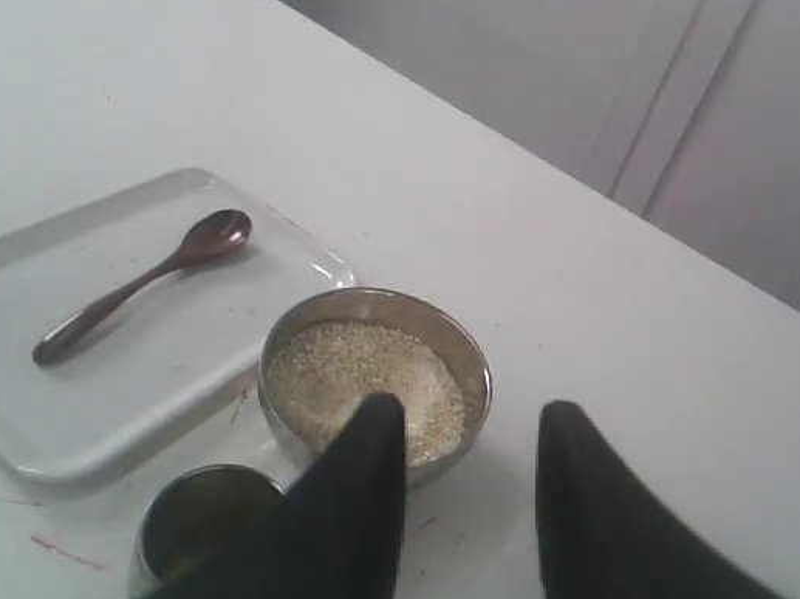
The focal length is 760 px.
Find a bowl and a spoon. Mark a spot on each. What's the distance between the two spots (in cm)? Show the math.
Bowl: pixel (389, 308), depth: about 50.4 cm
Spoon: pixel (220, 234), depth: about 58.3 cm
Gap in the image plane: about 14.6 cm
Depth gap = 58.3 - 50.4 = 7.9 cm
Total distance = sqrt(gap in the image plane^2 + depth gap^2) = sqrt(14.6^2 + 7.9^2) = 16.6 cm
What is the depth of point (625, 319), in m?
0.65
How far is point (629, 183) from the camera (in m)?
1.23
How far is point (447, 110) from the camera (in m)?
0.85
